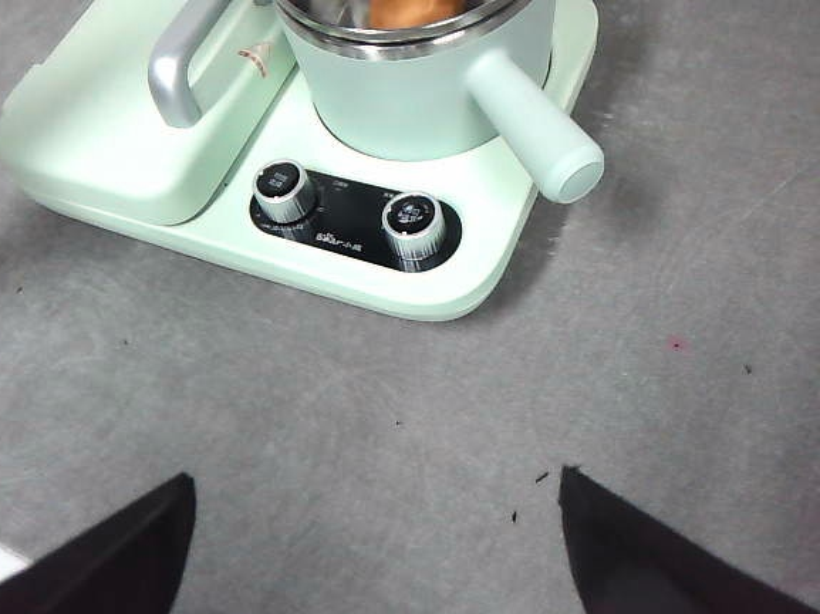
- In the wrist view, how should the gripper be shifted to sit in line with the steamer seen at column 408, row 85? Measure in mm. Leave out the unit. Positive means right and up.
= (+16, +74)
- How far forward, along the gripper's axis, is the steamer seen at column 408, row 85 from the tips of the jaws? Measure in mm. Leave out the unit.
= 255
